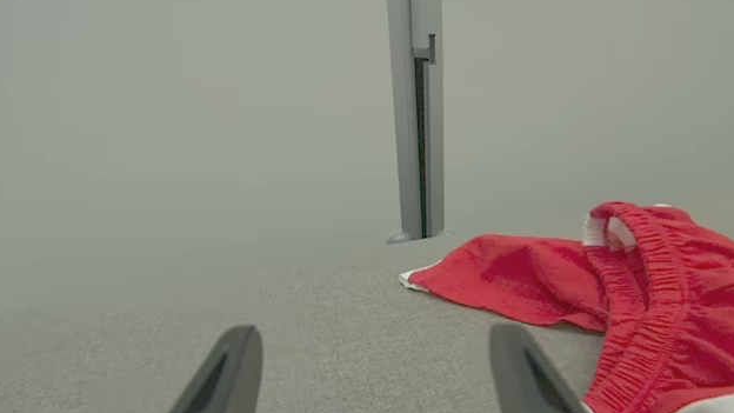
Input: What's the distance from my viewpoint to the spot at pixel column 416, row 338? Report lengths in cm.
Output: 33.7
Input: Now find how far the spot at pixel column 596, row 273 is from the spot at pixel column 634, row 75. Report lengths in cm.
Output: 59.4
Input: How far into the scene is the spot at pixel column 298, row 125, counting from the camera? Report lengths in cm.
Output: 78.2
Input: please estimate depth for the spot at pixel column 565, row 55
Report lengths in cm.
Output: 80.0
